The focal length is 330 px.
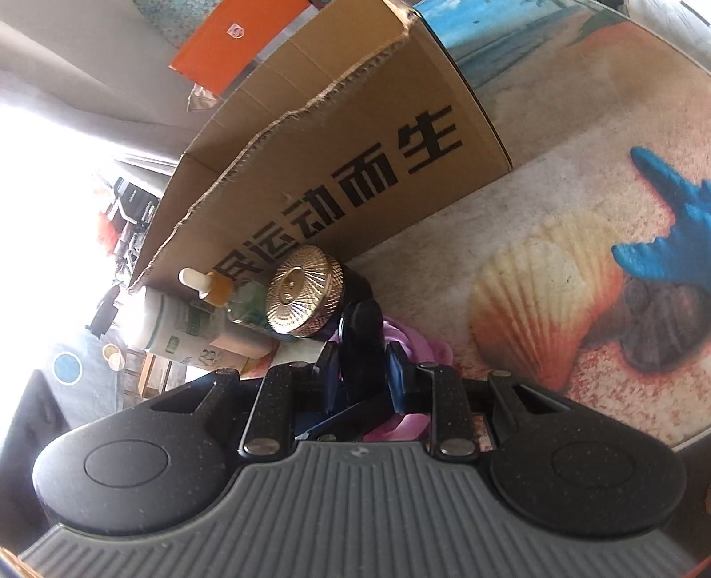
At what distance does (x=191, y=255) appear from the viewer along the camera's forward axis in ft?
0.74

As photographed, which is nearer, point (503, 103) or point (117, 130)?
point (503, 103)

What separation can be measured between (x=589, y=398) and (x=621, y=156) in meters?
0.14

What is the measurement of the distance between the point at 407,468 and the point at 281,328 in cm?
16.2

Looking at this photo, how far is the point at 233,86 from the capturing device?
93.2cm

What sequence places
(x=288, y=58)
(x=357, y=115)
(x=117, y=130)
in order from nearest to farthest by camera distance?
(x=357, y=115) < (x=288, y=58) < (x=117, y=130)

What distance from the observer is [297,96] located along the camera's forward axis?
1.119ft

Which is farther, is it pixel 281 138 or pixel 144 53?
pixel 144 53

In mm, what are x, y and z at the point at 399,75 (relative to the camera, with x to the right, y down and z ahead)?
(18, -89, 131)

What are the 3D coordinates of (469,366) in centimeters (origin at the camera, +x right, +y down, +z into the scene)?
(5.7, 4.8, 16.1)

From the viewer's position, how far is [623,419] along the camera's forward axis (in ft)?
0.33

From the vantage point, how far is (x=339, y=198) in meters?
0.20

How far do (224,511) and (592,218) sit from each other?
0.19 m

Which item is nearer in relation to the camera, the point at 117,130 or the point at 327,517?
the point at 327,517

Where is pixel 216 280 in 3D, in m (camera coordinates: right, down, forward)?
(-0.096, 0.005, 0.209)

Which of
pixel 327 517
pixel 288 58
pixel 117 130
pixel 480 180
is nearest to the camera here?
pixel 327 517

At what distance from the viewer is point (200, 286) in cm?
20.3

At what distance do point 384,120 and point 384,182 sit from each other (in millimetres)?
44

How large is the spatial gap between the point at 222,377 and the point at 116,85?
1.56 m

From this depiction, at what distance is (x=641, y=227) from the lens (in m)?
0.12

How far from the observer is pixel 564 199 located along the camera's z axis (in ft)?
0.52

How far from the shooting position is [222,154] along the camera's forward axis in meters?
0.40

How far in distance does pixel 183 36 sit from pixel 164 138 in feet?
2.35
